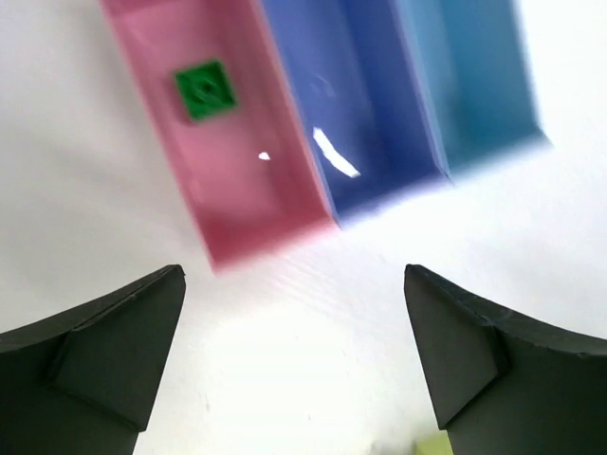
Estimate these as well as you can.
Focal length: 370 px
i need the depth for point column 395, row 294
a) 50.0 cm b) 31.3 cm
b
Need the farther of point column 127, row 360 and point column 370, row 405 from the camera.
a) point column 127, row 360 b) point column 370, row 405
b
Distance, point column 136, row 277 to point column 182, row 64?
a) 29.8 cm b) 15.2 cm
b
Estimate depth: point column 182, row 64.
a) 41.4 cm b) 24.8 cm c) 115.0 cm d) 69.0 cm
b
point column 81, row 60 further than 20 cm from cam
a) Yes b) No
a
